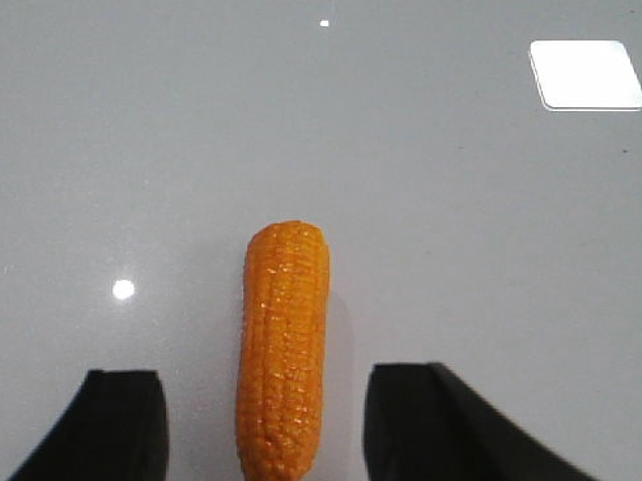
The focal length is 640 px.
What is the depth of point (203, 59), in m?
0.467
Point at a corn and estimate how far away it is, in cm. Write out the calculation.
Location: (288, 258)
Opposite edges: (240, 360), (322, 365)
Size in the image = √((322 − 240)² + (365 − 360)²) = 82 px
Real size ≈ 3.7 cm
Depth = focal length × real size / size in the image = 640 × 3.7 / 82 = 28.9 cm
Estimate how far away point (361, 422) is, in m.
0.310
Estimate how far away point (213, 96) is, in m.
0.445
